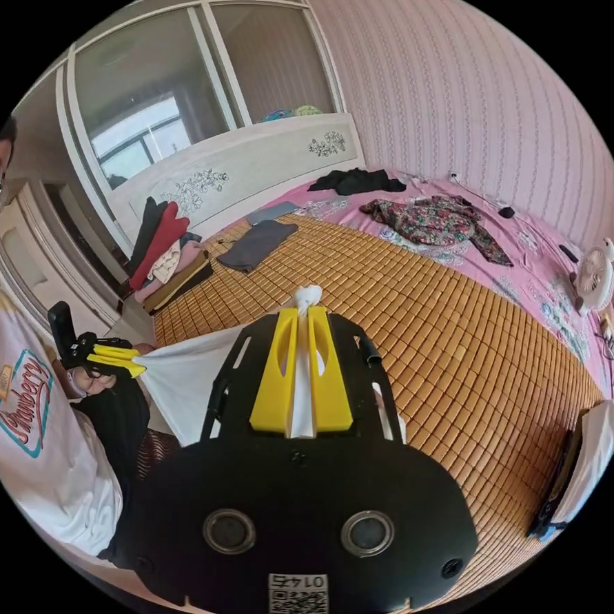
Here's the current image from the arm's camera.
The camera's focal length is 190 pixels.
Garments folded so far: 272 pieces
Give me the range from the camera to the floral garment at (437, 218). About 56.5 cm.
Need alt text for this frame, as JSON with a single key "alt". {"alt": "Fisheye view of a bed in a room with pink striped wallpaper, with clothes lying around and a gripper in the foreground"}
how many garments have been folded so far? 272 pieces
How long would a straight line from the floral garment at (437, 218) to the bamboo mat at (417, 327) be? About 47.5 cm.
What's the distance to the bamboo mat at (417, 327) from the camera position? About 36.6 cm.
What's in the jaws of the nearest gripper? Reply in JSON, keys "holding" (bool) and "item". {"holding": true, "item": "white fabric"}
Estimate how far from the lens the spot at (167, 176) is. About 65.7 cm.
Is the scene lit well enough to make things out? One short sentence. Yes, the room is evenly and brightly lit.
